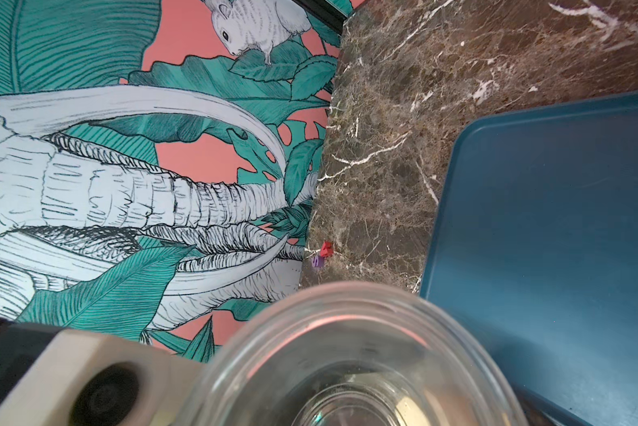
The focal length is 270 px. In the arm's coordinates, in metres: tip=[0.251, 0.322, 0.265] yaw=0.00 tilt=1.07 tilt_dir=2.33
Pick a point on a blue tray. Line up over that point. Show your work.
Blue tray: pixel (589, 257)
Where the gripper would land: (574, 348)
Error right in the picture ≈ 0.022 m
Error up in the picture ≈ 0.075 m
Picture right, in the arm's axes = (cos(yaw), sin(yaw)) = (cos(0.00), sin(0.00)) = (1.000, 0.000)
Picture up, in the arm's axes = (-sin(yaw), cos(yaw)) = (0.000, 1.000)
Move = error right * picture right + error up * picture up = 0.022 * (1.000, 0.000) + 0.075 * (0.000, 1.000) = (0.022, 0.075) m
New position = tip + move = (0.251, 0.322) + (0.022, 0.075) = (0.273, 0.397) m
Distance to move = sqrt(0.022^2 + 0.075^2) = 0.078 m
Lined up already (within 0.02 m)? 0.078 >= 0.02, so no
